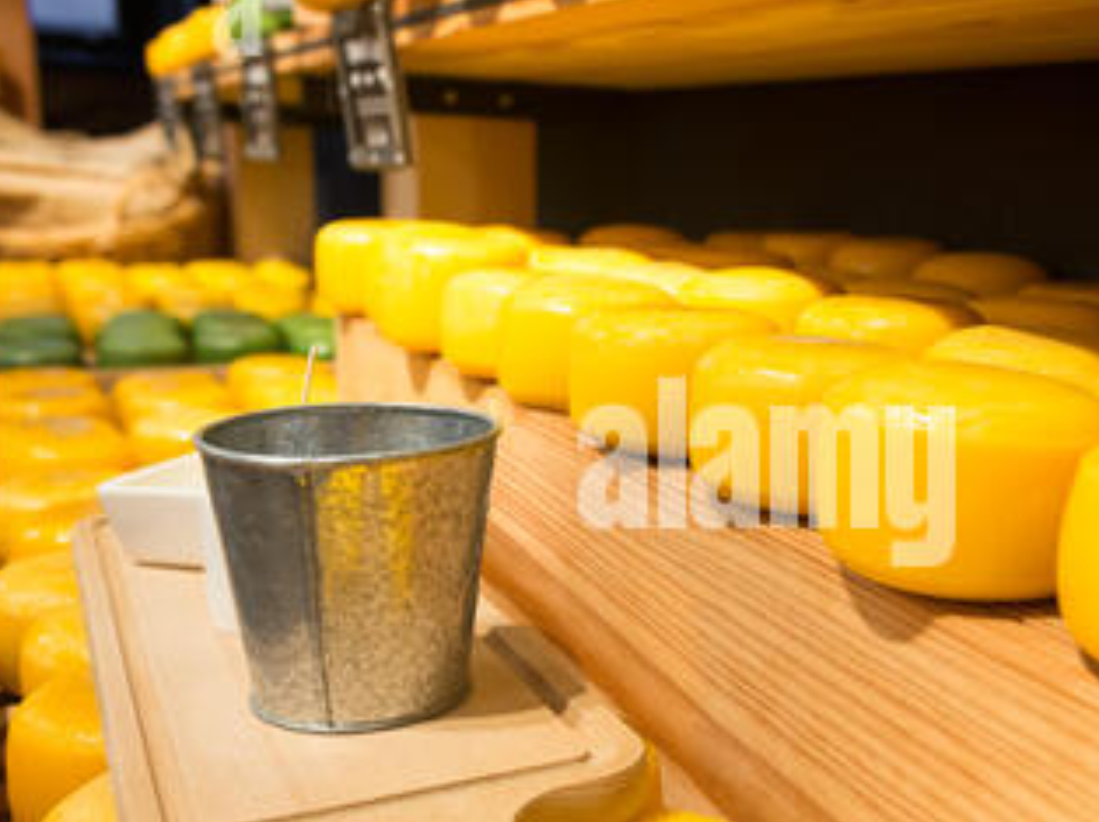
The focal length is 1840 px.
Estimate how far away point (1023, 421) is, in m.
0.60
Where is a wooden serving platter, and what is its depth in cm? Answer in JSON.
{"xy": [362, 792], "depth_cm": 61.4}
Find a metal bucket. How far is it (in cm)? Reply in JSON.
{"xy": [351, 557], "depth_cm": 61.9}
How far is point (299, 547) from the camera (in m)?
0.61
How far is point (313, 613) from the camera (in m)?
0.63
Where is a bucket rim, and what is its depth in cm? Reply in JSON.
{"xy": [341, 459], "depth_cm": 60.3}
